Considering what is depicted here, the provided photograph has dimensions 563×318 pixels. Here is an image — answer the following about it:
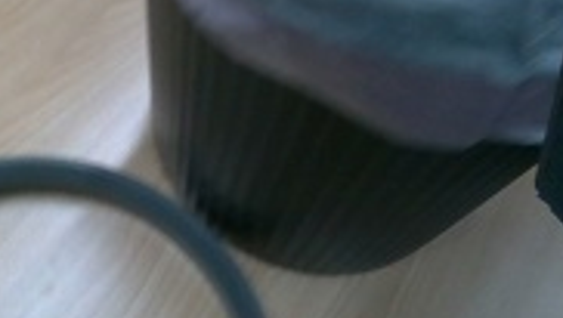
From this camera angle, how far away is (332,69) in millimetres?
160

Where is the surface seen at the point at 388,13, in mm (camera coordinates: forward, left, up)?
(139, -22, 30)

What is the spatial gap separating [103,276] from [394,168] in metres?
0.186

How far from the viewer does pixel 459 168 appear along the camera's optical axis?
238 millimetres

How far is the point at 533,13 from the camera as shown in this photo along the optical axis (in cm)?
13.4

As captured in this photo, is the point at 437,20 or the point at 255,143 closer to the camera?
the point at 437,20

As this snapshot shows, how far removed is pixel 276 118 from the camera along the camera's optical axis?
233mm

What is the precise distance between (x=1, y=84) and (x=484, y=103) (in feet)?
1.071

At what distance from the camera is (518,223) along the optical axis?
42.0cm

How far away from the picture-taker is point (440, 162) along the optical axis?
231 mm

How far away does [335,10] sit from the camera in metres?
0.144

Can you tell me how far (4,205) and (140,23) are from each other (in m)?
0.151

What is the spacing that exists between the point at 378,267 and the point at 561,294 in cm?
10.8

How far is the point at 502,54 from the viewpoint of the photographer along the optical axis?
140 millimetres

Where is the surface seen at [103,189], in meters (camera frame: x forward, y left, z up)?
(0.368, 0.099, -0.017)

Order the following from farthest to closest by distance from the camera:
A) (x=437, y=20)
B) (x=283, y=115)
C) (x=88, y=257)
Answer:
(x=88, y=257), (x=283, y=115), (x=437, y=20)

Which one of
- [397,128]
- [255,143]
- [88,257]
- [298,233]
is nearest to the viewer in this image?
[397,128]

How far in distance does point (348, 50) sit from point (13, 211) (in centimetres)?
27.1

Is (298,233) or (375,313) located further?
(375,313)

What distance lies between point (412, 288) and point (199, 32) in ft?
0.731

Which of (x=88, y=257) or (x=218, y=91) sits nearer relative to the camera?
(x=218, y=91)

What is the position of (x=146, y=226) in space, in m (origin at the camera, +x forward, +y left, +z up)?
(0.373, 0.075, -0.037)

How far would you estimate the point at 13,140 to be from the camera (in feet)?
1.247
